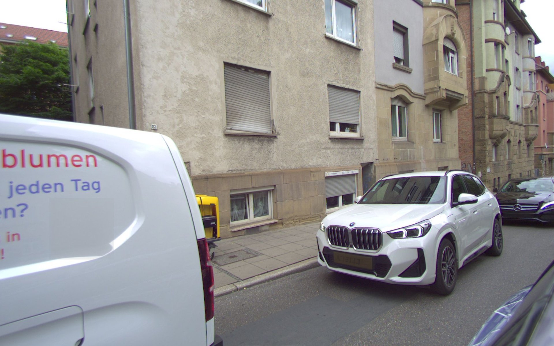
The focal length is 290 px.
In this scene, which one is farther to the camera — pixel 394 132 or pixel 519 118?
pixel 519 118

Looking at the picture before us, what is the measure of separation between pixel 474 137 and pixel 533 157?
14773 millimetres

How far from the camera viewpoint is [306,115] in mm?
8632

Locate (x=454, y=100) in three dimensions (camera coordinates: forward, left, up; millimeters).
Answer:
(15784, -9971, 3675)

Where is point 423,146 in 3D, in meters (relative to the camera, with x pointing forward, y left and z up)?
(13.70, -7.20, 1.08)

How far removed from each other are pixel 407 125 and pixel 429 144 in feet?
6.10

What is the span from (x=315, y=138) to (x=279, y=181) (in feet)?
6.53

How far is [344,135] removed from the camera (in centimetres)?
971

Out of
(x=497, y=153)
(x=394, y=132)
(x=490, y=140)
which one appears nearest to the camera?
(x=394, y=132)

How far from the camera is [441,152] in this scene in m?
15.0

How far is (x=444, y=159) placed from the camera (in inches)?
589

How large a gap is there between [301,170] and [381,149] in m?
4.58

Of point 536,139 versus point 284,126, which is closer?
point 284,126

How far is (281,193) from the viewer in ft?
25.8

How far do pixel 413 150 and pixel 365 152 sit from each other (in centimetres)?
390

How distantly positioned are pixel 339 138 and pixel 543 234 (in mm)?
5690

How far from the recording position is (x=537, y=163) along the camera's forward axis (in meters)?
30.7

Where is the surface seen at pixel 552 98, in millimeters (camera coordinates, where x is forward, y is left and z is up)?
(36637, -35686, 8812)

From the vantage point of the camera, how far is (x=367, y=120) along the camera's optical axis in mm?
10702

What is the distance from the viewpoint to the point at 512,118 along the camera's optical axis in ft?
77.2

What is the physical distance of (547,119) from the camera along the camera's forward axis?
3536 cm

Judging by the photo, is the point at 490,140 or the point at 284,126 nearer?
the point at 284,126

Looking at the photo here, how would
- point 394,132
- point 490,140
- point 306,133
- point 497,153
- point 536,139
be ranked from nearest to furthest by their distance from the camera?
point 306,133, point 394,132, point 490,140, point 497,153, point 536,139
